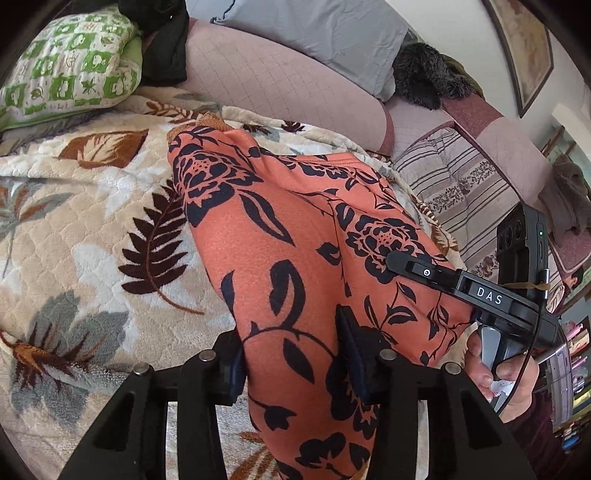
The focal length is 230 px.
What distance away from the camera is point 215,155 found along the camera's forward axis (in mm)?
134

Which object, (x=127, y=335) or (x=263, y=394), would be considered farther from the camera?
(x=127, y=335)

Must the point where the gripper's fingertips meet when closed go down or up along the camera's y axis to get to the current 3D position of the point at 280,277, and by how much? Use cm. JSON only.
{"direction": "up", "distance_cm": 2.5}

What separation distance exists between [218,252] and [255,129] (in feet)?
1.269

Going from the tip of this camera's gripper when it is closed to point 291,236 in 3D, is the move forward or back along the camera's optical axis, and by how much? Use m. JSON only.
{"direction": "back", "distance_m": 0.025}

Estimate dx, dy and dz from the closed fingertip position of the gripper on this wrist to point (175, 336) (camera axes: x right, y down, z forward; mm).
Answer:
(-90, 28, 15)

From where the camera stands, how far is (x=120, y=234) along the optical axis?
161 millimetres

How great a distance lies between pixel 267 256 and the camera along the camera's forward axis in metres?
0.093

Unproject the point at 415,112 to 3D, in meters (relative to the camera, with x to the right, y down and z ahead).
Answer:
(0.470, -0.548, 0.659)

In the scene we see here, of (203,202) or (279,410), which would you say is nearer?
(279,410)

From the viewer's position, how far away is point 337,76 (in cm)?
47.3

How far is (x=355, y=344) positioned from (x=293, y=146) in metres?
0.416

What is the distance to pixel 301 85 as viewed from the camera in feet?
1.361

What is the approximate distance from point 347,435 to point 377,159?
720 millimetres

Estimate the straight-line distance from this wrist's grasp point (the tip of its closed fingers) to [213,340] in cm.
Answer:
7.7

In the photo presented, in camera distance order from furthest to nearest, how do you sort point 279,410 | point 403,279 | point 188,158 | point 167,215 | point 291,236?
point 167,215 → point 403,279 → point 188,158 → point 291,236 → point 279,410

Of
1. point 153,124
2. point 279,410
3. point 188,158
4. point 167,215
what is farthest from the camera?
point 153,124

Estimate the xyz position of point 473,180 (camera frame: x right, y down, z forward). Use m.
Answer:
(0.583, -0.238, 0.539)

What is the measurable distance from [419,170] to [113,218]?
0.795 meters

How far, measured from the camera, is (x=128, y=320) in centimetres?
13.1

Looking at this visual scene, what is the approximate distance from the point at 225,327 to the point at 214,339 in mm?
14

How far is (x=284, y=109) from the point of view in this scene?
0.436 meters

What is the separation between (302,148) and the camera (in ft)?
1.401

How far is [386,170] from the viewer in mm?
647

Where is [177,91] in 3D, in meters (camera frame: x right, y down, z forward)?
(-0.215, -0.299, 0.296)
